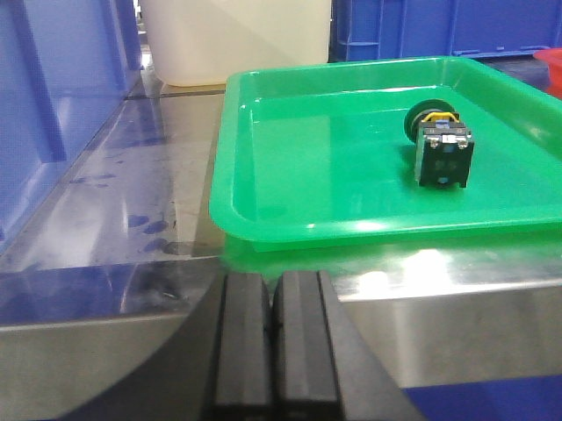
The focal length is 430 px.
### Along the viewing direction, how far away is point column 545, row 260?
~0.205 metres

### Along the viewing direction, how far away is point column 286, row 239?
~0.209 metres

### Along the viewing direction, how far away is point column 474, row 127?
~0.369 metres

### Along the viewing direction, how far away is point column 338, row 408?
~0.071 metres

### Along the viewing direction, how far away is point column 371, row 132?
~0.379 metres

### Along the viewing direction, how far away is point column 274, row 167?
~0.333 metres

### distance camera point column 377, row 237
~0.214 metres

